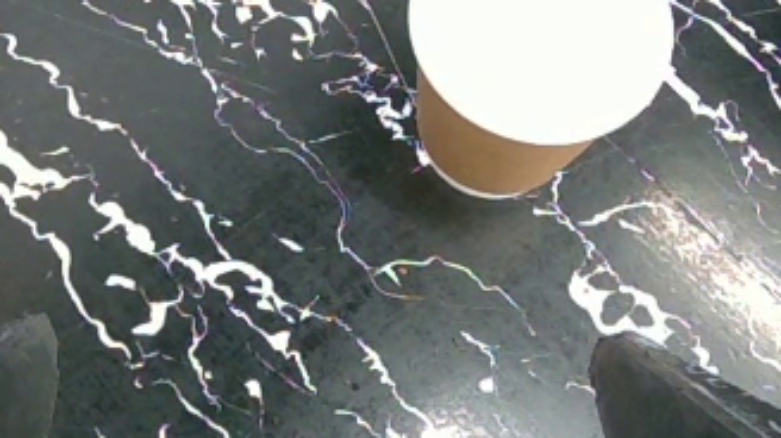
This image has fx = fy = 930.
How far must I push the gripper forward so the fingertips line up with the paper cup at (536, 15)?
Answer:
Close to 17.2 centimetres.
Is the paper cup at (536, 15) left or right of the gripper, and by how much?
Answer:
6.5 centimetres to the right to line up with the paper cup at (536, 15).
